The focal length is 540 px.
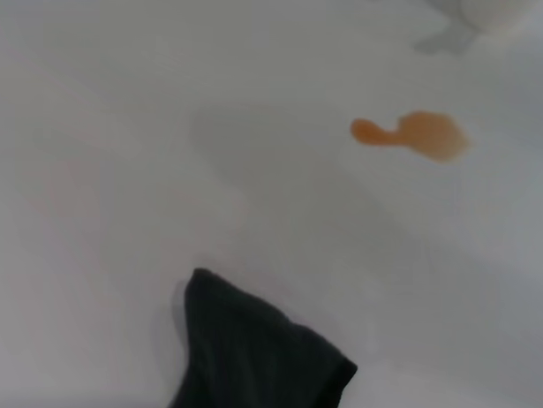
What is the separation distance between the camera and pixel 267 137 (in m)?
0.356

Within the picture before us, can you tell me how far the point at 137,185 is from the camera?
12.49 inches

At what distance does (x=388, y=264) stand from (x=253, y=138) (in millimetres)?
118

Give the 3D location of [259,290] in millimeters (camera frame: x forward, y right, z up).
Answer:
(299, -7, -48)

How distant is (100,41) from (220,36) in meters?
0.084

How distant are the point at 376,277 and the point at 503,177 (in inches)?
5.26

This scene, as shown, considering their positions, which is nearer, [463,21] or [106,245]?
[106,245]

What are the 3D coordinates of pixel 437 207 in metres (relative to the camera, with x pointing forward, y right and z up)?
(0.356, 0.109, -0.002)

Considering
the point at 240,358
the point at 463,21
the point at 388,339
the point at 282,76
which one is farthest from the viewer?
the point at 463,21

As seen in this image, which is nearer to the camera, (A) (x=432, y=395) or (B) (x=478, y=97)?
(A) (x=432, y=395)

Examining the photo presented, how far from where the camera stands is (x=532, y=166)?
15.49 inches

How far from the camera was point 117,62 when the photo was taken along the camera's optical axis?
0.362 metres

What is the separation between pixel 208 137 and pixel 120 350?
14.4 centimetres

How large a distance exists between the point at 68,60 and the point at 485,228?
294mm

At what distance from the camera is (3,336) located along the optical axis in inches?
10.25

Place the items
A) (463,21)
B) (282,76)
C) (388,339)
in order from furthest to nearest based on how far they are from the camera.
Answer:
(463,21) → (282,76) → (388,339)

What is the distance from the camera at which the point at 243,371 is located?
267 mm

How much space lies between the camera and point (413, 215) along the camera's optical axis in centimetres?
34.8

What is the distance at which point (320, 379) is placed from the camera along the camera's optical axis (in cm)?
27.2

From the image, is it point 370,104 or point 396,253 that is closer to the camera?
point 396,253

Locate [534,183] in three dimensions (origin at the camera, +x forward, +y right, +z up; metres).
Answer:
(0.385, 0.185, 0.015)

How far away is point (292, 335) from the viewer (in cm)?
27.7

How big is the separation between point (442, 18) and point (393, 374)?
0.310 metres
